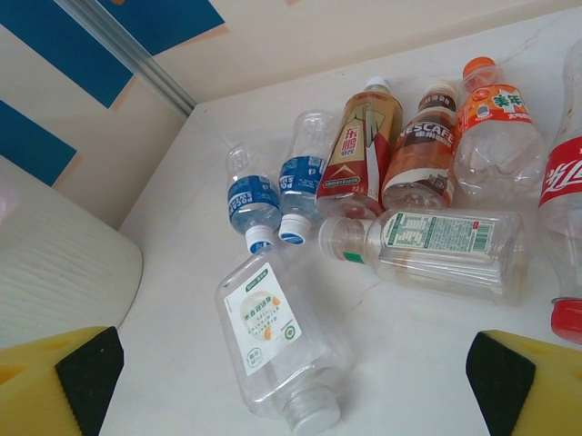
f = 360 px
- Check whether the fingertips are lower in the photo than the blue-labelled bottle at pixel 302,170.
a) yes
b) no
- a
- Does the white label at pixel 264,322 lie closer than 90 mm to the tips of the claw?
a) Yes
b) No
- b
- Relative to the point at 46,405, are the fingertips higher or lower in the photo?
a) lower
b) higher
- b
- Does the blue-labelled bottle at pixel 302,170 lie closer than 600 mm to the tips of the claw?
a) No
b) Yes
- b
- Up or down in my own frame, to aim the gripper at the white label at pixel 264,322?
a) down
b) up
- a
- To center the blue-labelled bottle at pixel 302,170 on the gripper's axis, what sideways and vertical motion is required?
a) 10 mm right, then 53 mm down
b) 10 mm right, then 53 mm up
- a
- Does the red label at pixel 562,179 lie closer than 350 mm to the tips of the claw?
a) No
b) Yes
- b
